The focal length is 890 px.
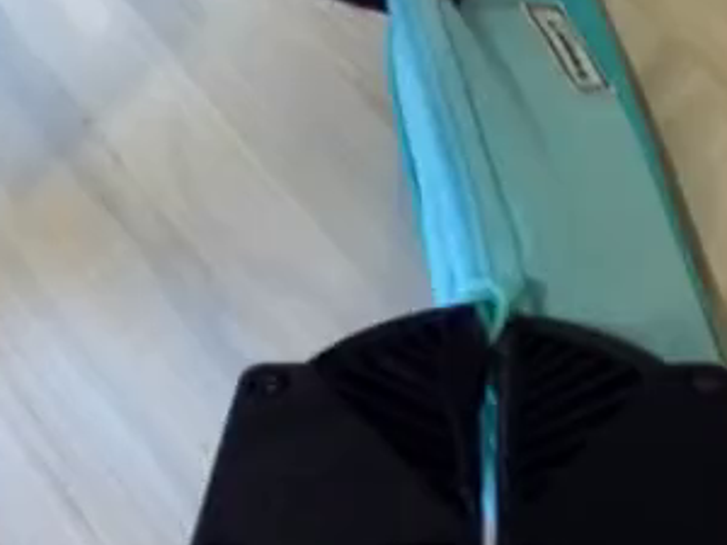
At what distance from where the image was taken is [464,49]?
8.97 inches

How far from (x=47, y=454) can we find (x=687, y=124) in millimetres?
289

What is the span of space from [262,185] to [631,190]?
161 mm

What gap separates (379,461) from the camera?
0.134m

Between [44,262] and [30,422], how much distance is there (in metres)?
0.068

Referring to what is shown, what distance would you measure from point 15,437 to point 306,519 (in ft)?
1.012

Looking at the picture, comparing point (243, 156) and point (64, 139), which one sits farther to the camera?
point (64, 139)

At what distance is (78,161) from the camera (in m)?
0.389

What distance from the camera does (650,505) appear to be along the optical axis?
121 mm

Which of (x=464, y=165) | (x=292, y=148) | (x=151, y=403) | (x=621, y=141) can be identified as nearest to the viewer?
(x=464, y=165)

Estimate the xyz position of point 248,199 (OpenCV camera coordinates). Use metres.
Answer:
(-0.044, -0.029, 0.355)

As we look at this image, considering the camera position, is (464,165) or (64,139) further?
(64,139)

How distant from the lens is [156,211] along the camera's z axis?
37.2 cm

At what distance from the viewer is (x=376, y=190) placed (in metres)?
0.332

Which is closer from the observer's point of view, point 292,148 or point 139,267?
point 292,148

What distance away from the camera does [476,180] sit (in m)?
0.205

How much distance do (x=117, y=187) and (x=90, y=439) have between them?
0.341ft

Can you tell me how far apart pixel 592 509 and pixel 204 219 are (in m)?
0.264

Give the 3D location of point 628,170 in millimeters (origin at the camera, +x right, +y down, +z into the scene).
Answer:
(74, -28, 240)

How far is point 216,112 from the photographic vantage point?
0.362 m

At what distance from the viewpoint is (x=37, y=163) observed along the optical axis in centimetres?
39.8

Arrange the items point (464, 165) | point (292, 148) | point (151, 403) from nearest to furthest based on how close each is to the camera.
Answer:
point (464, 165), point (292, 148), point (151, 403)

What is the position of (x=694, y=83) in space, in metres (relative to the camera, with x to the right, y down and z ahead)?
(0.111, -0.064, 0.285)
